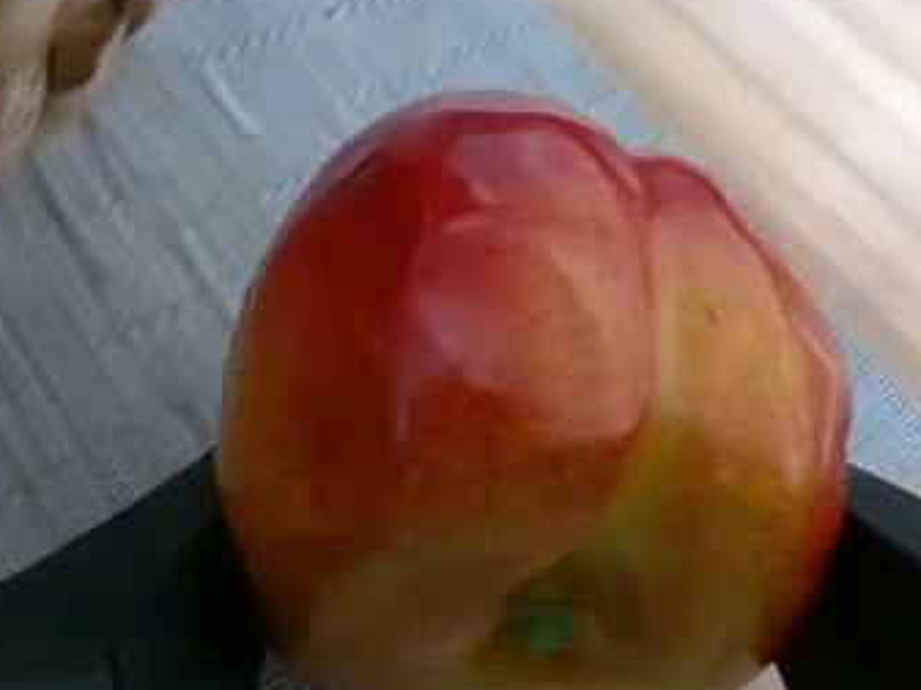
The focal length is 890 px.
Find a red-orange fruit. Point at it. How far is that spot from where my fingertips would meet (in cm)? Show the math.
Where the fingertips would meet: pixel (524, 457), depth: about 10.9 cm
Red-orange fruit: pixel (530, 398), depth: about 6.9 cm
Ahead = object depth - fingertip depth = 6.9 - 10.9 = -4.0 cm
Right of the fingertips: about -0.3 cm
Down from the fingertips: about -1.1 cm
Distance = sqrt(ahead^2 + right^2 + down^2) = sqrt((-4.0)^2 + (-0.3)^2 + (-1.1)^2) = 4.2 cm
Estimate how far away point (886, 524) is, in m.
0.08
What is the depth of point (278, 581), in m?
0.08
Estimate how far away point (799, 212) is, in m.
0.17
